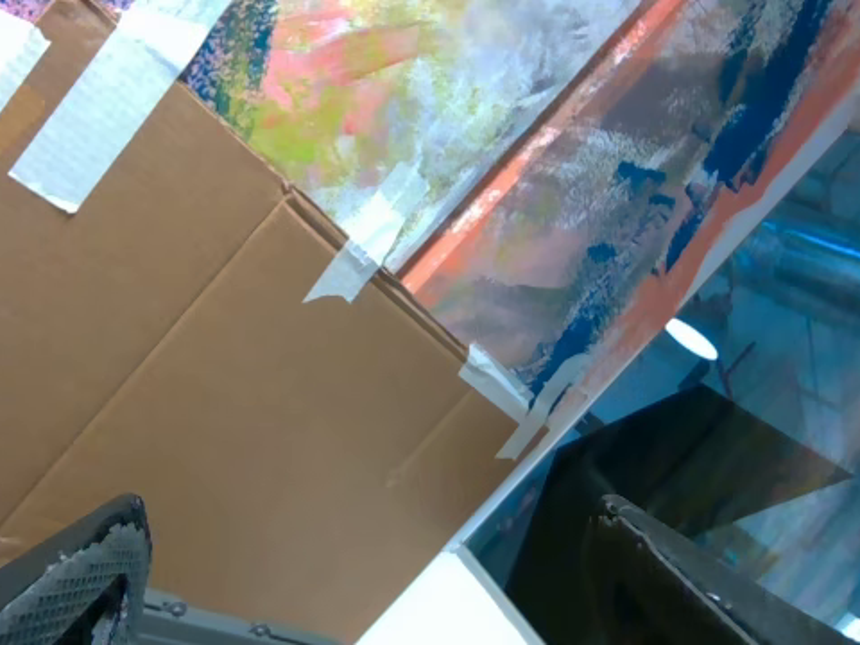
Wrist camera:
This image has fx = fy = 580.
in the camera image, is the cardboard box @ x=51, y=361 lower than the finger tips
no
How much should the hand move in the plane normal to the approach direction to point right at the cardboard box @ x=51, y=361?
left by 24.9 cm, down by 15.8 cm
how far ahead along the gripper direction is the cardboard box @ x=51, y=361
32.9 cm
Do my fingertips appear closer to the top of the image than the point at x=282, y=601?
yes
